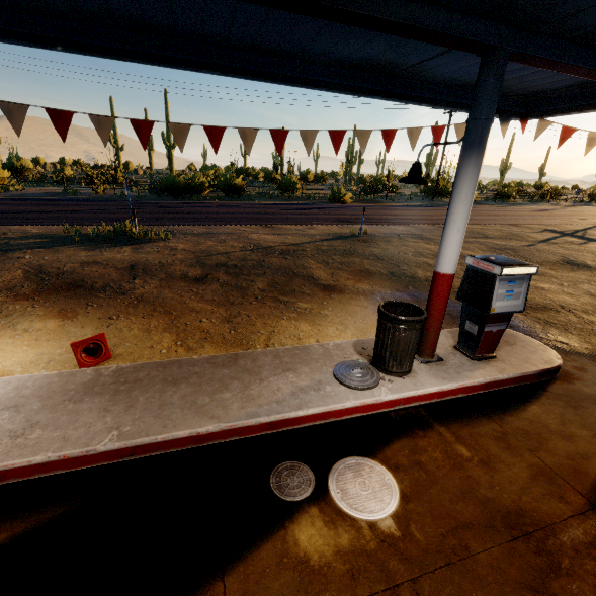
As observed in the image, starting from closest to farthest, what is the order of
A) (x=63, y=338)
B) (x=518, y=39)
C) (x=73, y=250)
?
1. (x=518, y=39)
2. (x=63, y=338)
3. (x=73, y=250)

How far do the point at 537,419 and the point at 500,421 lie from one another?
0.54 meters

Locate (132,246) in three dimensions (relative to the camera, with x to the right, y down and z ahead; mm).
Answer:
(-5063, -1572, 9989)

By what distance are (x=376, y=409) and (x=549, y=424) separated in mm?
2184

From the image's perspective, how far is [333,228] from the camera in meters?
14.5

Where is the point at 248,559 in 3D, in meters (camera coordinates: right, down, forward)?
(-0.37, 1.99, 2.45)

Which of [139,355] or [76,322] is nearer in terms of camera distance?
[139,355]

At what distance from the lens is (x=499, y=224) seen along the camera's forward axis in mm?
17714

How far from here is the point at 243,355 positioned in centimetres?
473

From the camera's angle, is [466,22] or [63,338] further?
[63,338]

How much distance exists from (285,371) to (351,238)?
30.2 ft

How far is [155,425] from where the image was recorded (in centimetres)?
339

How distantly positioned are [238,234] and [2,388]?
9.09m

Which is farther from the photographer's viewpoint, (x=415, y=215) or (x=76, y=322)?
(x=415, y=215)

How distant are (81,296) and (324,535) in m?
6.32

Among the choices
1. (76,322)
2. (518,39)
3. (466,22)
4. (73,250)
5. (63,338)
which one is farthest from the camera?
(73,250)

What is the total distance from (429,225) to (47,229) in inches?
653

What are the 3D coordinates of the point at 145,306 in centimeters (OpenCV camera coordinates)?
(-300, 16, 642)

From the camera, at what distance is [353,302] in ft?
23.9

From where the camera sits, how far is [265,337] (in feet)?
18.5

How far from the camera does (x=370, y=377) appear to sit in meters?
4.28

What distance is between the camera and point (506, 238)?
14.4 meters

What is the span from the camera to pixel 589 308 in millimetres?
7698
